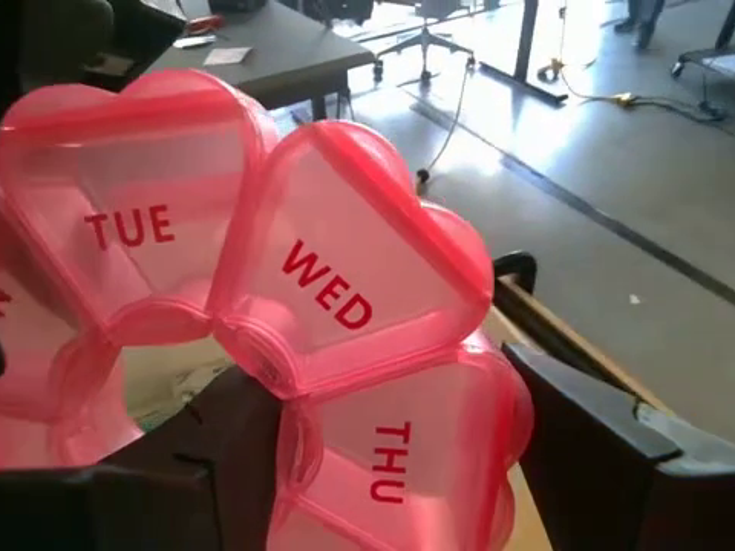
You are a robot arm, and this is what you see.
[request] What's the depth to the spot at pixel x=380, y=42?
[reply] Roughly 3.40 m
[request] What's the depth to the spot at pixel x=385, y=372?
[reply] Roughly 0.08 m
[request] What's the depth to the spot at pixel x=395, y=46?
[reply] Roughly 3.39 m
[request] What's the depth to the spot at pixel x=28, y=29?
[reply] Roughly 0.11 m
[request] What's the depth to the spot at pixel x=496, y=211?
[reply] Roughly 2.15 m
